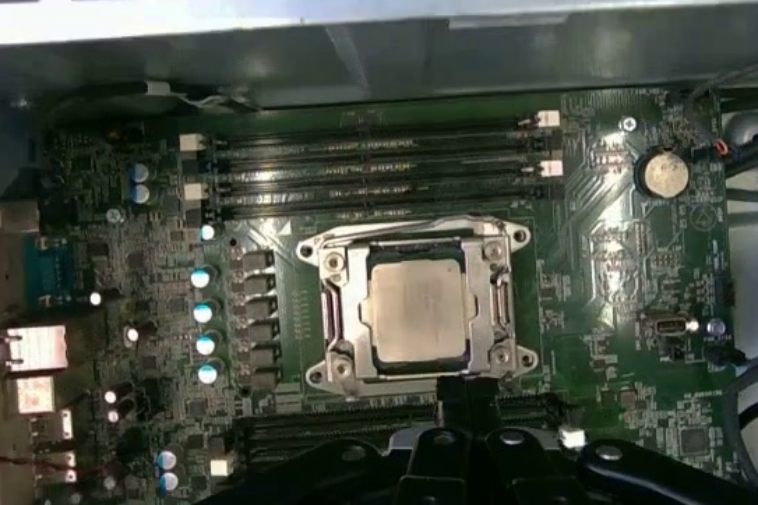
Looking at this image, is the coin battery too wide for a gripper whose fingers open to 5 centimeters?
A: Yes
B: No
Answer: B
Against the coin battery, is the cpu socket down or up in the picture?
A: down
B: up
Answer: A
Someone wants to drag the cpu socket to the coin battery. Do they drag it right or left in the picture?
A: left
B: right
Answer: B
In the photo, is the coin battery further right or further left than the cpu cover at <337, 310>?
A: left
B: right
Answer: B
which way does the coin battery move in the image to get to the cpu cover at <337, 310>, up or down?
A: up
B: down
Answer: B
